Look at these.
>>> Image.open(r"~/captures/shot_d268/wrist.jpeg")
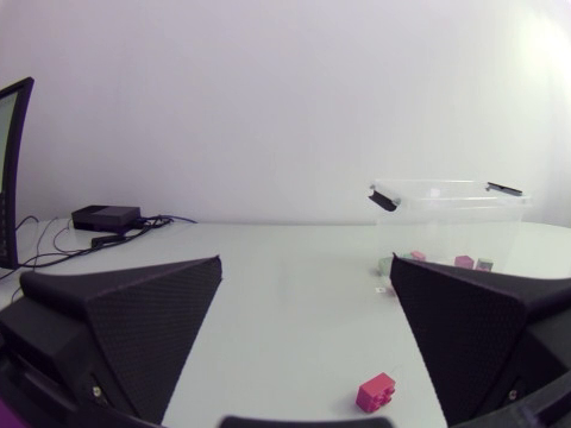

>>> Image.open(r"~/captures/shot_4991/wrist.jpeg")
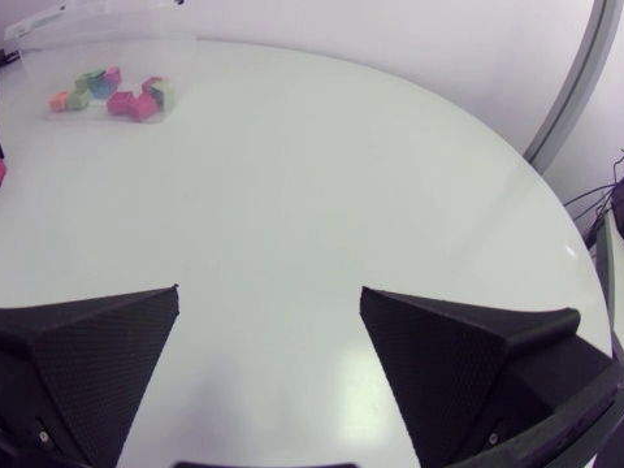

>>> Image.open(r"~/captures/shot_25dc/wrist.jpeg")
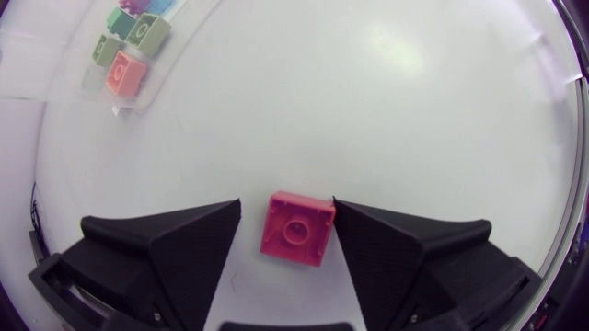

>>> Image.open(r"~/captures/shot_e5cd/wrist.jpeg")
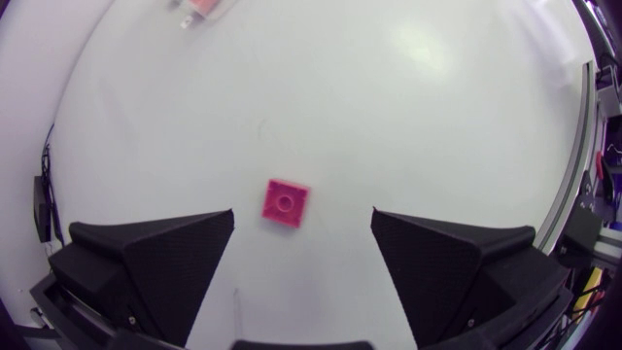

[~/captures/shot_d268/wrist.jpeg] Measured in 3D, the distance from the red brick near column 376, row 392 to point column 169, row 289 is 8.9 inches.
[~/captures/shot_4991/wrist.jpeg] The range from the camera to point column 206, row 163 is 12.1 inches.
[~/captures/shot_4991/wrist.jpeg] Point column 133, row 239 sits 9.1 inches from the camera.
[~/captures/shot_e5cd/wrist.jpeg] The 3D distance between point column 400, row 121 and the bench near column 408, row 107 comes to 0.6 inches.
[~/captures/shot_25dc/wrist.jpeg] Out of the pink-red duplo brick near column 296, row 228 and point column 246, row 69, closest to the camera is the pink-red duplo brick near column 296, row 228.
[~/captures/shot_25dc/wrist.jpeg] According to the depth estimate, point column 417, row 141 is 4.1 inches from the camera.
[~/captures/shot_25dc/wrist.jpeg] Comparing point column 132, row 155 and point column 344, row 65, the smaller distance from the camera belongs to point column 344, row 65.
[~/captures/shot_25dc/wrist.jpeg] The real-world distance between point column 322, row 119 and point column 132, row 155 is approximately 6.1 inches.
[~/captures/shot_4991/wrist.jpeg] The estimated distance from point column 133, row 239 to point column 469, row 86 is 33.0 inches.
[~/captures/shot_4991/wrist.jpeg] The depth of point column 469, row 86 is 25.7 inches.
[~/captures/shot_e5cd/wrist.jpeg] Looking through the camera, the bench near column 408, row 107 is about 6.8 inches away.
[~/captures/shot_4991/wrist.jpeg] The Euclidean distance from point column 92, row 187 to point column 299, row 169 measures 9.3 inches.
